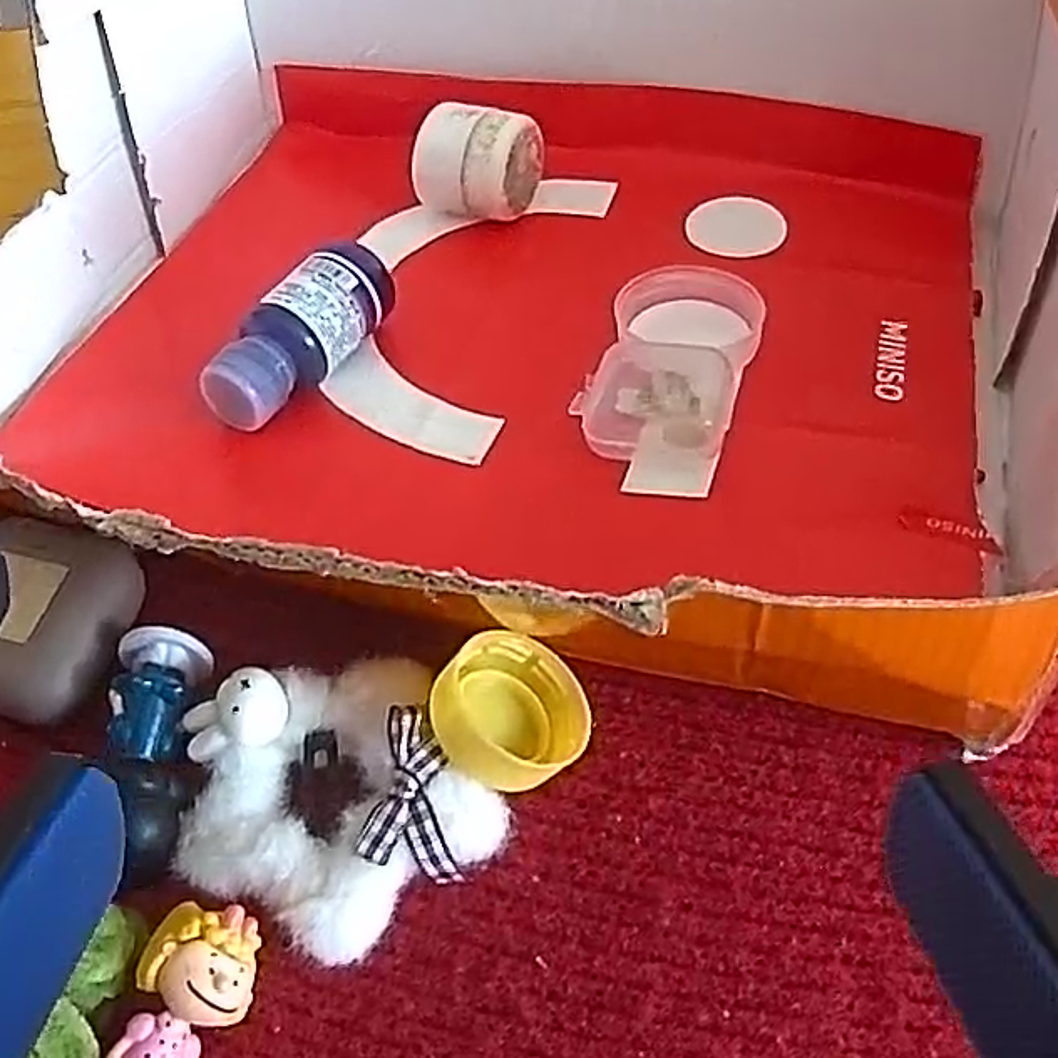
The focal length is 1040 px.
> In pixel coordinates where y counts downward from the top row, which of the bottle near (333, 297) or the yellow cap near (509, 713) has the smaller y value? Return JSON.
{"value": "the bottle"}
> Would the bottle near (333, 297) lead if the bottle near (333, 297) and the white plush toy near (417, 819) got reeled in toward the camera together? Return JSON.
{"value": "no"}
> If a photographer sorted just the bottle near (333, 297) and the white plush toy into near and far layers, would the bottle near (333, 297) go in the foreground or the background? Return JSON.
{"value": "the background"}
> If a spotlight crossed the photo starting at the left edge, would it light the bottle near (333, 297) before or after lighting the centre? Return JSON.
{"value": "before"}
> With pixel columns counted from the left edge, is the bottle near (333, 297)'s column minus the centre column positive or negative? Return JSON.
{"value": "negative"}
